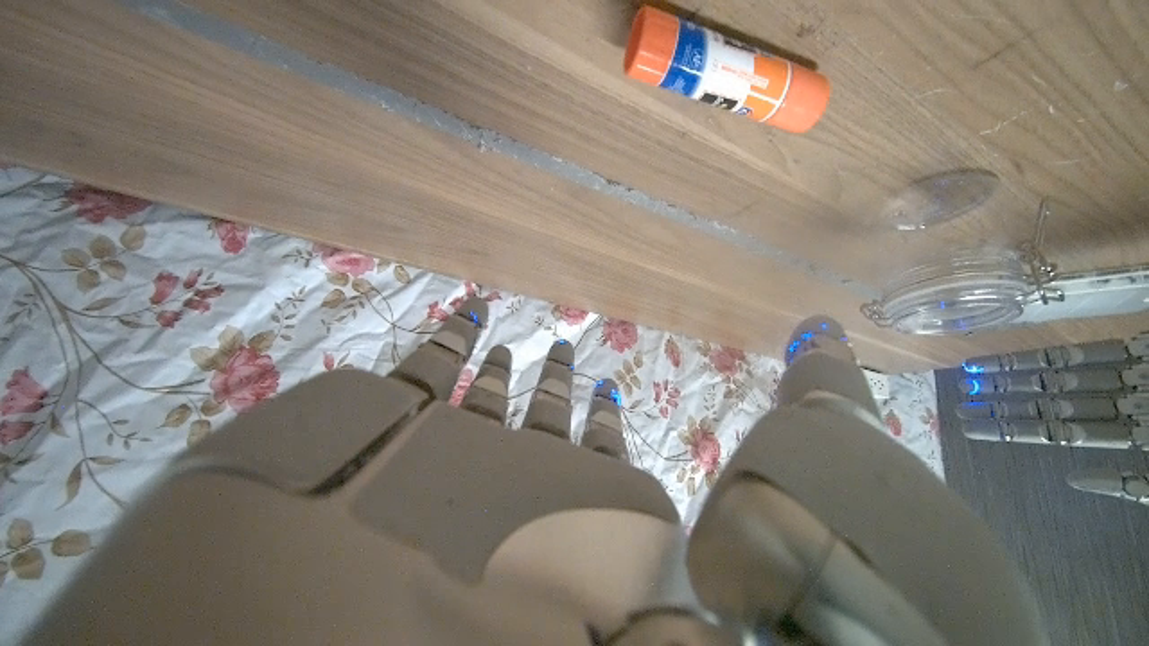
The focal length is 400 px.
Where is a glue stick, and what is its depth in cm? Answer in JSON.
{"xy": [729, 67], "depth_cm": 18.9}
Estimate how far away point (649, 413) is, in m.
0.586
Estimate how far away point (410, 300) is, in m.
0.482
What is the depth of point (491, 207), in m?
0.349
